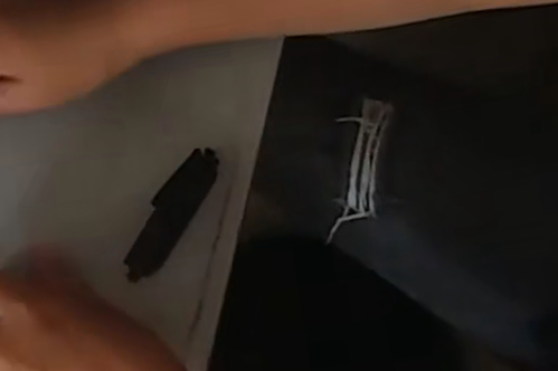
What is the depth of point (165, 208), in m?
0.40
